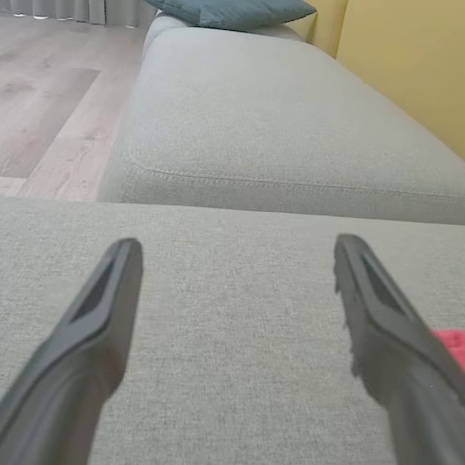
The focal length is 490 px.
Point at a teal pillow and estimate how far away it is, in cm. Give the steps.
Position in the image: (232, 4)
Edge pixels: (148, 3), (307, 3)
Span in pixels = 307 - 148 = 159 px
Real span ≈ 57.1 cm
Distance = focal length · real span / span in pixels = 490 · 57.1 / 159 = 176.0 cm
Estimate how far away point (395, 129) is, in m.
0.808
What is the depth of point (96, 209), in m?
0.442
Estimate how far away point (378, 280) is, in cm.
9.1
